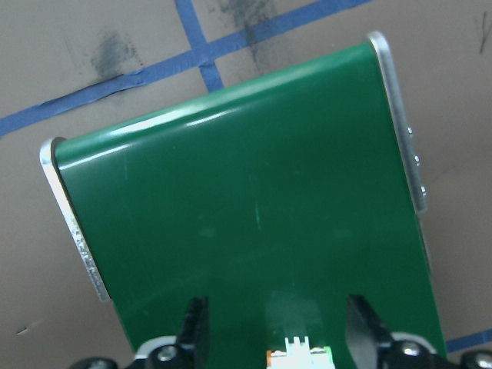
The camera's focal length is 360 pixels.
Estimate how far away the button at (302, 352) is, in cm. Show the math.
Physical span ≈ 2.9 cm
Edges: (270, 352), (330, 352)
Span in the image = 330 − 270 = 60 px
Depth = focal length × physical span / span in the image = 360 × 2.9 / 60 = 17.4 cm
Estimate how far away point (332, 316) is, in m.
0.171
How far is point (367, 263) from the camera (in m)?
0.166
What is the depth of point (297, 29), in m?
0.214
